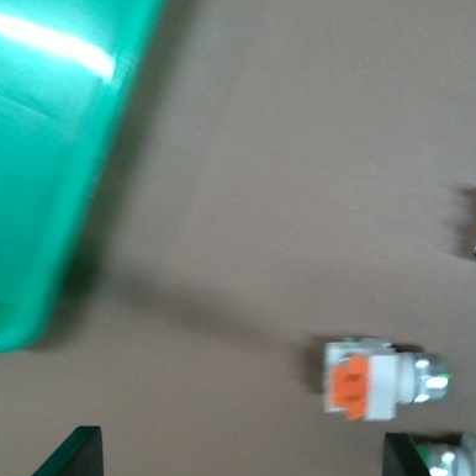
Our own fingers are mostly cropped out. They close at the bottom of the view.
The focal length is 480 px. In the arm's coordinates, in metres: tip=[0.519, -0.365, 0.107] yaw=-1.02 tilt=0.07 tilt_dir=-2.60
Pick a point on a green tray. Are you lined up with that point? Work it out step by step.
Green tray: at (5, 75)
Where the gripper would land: (256, 354)
Error right in the picture ≈ -0.127 m
Error up in the picture ≈ 0.154 m
Picture right, in the arm's axes = (cos(yaw), sin(yaw)) = (cos(-1.02), sin(-1.02)) = (0.523, -0.852)
Picture up, in the arm's axes = (-sin(yaw), cos(yaw)) = (0.852, 0.523)
Move = error right · picture right + error up · picture up = -0.127 · (0.523, -0.852) + 0.154 · (0.852, 0.523) = (0.065, 0.189) m
Target = tip + move = (0.519, -0.365) + (0.065, 0.189) = (0.584, -0.176) m
Length of the move = √(0.065² + 0.189²) = 0.200 m
Lined up (within 0.02 m)? 0.200 ≥ 0.02, so no
